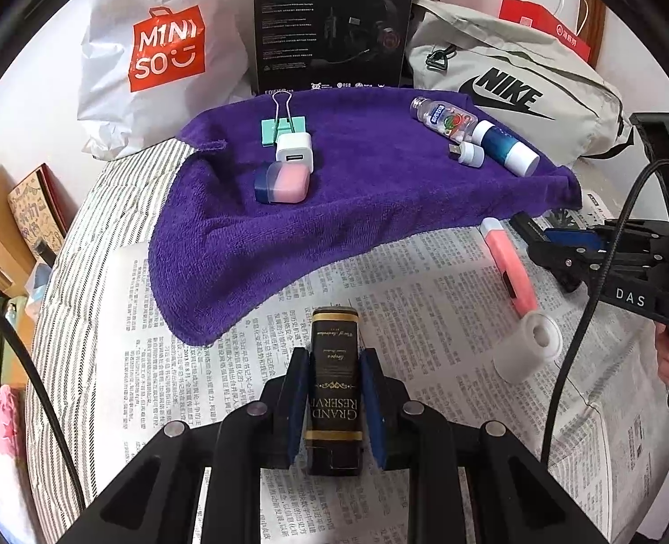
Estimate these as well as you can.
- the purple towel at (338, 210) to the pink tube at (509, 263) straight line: 11.6cm
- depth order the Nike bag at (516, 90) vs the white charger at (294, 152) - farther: the Nike bag
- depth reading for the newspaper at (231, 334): 13.0cm
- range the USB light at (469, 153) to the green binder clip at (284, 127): 17.3cm
